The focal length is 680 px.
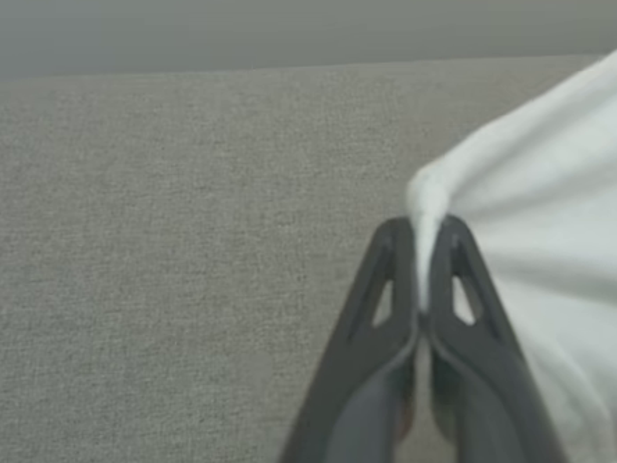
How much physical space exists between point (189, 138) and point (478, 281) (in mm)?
289

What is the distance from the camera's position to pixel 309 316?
0.287 metres

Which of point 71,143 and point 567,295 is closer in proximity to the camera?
point 567,295

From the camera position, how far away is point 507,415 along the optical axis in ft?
0.226

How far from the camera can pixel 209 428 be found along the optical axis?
0.854 feet

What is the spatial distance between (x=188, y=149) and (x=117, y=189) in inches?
1.61

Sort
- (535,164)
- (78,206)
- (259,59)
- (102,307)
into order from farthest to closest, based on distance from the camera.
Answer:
(259,59) → (78,206) → (102,307) → (535,164)

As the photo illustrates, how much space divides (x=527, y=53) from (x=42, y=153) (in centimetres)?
46.1

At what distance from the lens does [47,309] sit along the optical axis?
296mm

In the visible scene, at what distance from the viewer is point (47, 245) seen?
0.317 m

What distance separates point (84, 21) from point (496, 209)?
596 millimetres

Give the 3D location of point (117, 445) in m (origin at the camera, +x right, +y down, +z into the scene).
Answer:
(-0.068, 0.077, 0.259)

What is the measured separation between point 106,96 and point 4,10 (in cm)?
30.4

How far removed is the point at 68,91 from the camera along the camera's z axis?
1.307ft

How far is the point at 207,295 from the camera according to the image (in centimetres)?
29.5

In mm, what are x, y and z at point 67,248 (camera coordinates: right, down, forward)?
(-105, 7, 315)

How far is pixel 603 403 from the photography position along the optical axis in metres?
0.133

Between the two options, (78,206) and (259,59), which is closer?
(78,206)

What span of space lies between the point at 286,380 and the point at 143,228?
0.333 ft

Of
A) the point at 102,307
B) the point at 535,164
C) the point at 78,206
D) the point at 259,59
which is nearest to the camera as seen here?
the point at 535,164

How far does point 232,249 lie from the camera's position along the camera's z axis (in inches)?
12.16

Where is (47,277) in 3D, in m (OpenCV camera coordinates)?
(-0.110, 0.019, 0.306)
